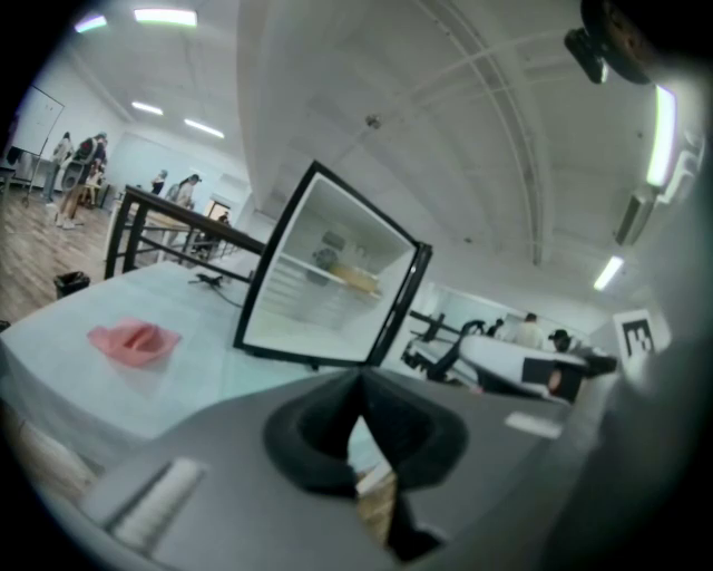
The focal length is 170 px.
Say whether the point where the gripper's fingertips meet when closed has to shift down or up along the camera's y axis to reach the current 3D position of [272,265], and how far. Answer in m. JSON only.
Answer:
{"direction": "up", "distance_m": 0.095}

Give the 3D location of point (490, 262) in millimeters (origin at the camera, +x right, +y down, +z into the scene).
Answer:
(3546, -636, 3781)

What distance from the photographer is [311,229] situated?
1.743ft

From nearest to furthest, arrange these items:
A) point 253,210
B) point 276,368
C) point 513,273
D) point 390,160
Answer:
1. point 276,368
2. point 390,160
3. point 513,273
4. point 253,210

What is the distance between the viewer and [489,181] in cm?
198.6

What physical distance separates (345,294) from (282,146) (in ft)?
11.28

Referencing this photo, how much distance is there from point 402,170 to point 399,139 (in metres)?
0.66

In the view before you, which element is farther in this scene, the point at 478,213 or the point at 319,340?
the point at 478,213

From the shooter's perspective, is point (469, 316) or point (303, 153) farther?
point (469, 316)

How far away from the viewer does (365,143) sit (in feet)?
7.92

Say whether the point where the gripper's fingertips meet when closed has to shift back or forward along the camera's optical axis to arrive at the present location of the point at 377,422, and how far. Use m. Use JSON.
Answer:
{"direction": "back", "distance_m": 0.025}

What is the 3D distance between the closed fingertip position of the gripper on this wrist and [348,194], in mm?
367

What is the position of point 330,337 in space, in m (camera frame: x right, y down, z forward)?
(-0.099, 0.182, 0.578)

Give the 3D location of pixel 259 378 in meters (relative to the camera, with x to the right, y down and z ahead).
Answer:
(-0.211, 0.196, 0.300)

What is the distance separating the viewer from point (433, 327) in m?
1.98

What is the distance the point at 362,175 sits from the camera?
129.29 inches

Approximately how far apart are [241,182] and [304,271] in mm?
5075

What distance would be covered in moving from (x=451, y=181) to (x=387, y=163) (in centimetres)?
122.4

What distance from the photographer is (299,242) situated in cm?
52.1

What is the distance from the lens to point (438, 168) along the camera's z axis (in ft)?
7.64

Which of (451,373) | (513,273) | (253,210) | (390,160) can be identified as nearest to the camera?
(451,373)

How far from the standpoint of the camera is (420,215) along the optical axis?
3787mm

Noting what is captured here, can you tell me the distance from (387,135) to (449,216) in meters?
2.24

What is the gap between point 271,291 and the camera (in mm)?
513

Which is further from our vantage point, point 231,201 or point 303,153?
point 231,201

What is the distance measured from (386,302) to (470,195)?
10.735ft

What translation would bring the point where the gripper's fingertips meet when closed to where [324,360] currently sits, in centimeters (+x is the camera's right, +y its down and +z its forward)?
(-10.1, 15.6, 33.3)
